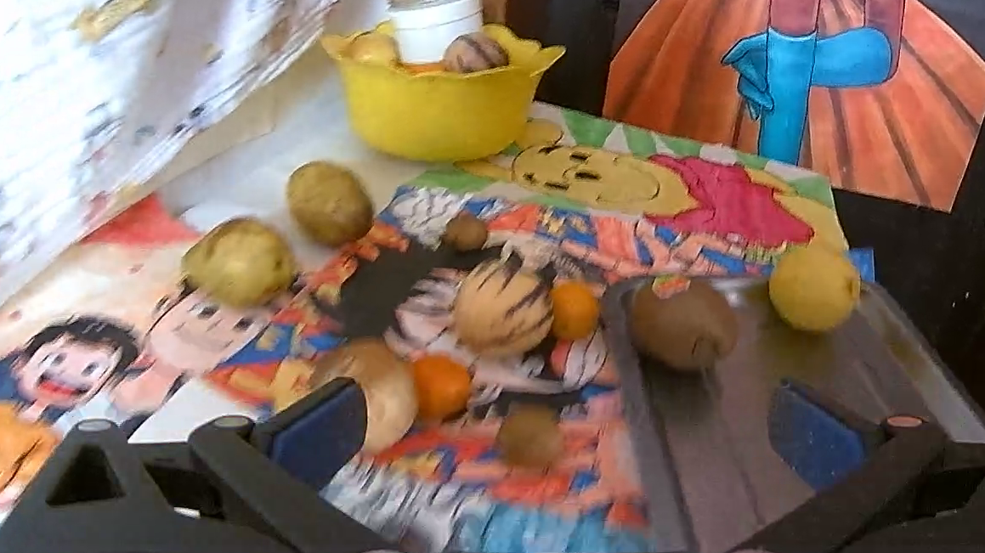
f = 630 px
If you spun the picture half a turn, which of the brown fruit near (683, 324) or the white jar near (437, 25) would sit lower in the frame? the white jar
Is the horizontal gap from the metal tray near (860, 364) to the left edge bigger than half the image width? yes
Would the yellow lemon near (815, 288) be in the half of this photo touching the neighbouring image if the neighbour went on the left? no
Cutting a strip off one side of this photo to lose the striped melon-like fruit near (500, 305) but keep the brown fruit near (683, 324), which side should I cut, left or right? left
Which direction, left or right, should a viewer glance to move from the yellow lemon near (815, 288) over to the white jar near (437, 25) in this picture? left
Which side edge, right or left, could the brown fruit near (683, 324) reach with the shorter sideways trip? right
